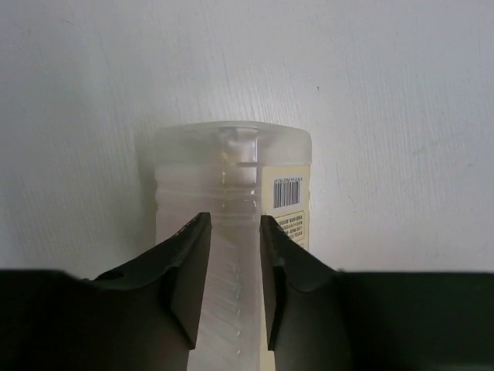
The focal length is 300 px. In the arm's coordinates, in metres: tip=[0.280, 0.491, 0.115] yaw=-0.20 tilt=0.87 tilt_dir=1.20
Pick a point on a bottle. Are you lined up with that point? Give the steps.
Bottle: pixel (235, 170)
Spot straight below the gripper: (229, 218)
Offset right in the image: about 0.003 m
Offset up in the image: about 0.027 m
Image right, in the arm's axes = (cos(yaw), sin(yaw)) = (cos(-0.20), sin(-0.20)) = (0.980, -0.199)
Image up, in the arm's axes = (-sin(yaw), cos(yaw)) = (0.199, 0.980)
Move = offset right * image right + offset up * image up = 0.003 * (0.980, -0.199) + 0.027 * (0.199, 0.980) = (0.008, 0.026) m
Target = tip + move = (0.280, 0.491) + (0.008, 0.026) = (0.288, 0.517) m
Length of the move = sqrt(0.008^2 + 0.026^2) = 0.027 m
Lined up (within 0.02 m)? 0.027 >= 0.02, so no
